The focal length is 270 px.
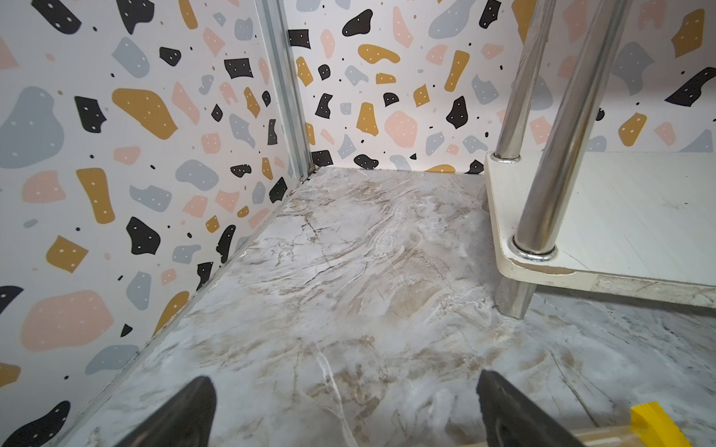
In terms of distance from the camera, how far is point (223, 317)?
256 mm

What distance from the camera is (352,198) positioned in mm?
417

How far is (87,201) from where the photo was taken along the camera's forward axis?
240 millimetres

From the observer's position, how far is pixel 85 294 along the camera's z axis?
0.786 ft

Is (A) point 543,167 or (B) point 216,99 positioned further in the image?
(B) point 216,99

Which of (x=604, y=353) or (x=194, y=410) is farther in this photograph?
(x=604, y=353)

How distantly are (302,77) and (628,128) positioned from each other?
49.7 centimetres

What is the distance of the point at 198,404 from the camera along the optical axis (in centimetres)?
7.7

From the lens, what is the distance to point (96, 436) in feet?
0.588

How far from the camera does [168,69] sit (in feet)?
1.004

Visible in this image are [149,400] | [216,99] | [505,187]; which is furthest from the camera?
[216,99]

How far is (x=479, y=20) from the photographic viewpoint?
15.03 inches

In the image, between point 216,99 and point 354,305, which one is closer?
point 354,305

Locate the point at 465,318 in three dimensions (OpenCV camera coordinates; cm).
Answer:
(9.3, 7.8, 23.3)

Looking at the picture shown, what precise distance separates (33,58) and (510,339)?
43.1 cm

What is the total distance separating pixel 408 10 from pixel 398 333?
0.407 m

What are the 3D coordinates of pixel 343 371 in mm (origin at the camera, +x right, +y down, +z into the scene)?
(-12, 109, 203)

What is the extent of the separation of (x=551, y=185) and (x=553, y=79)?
1.051 ft

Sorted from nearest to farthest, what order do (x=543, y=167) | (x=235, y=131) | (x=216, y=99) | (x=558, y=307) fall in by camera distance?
(x=543, y=167)
(x=558, y=307)
(x=216, y=99)
(x=235, y=131)

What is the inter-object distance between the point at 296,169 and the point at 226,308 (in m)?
0.337

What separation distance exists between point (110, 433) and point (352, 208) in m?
0.320

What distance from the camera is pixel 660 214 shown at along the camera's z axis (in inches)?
8.52

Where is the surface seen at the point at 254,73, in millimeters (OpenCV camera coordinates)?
(-165, -221, 430)
